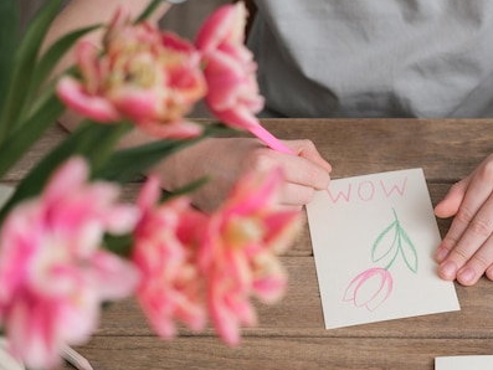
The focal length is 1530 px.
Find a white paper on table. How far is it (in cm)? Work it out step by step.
Pixel: (378, 250)
Opposite edges: (361, 176), (391, 318)
Size in pixels = √((391 − 361)² + (318 − 176)²) = 145 px
Actual size ≈ 12.3 cm
Depth = focal length × actual size ÷ size in pixels = 1530 × 12.3 ÷ 145 = 129.8 cm
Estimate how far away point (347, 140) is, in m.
1.414
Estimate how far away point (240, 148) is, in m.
1.358
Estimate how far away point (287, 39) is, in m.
1.585
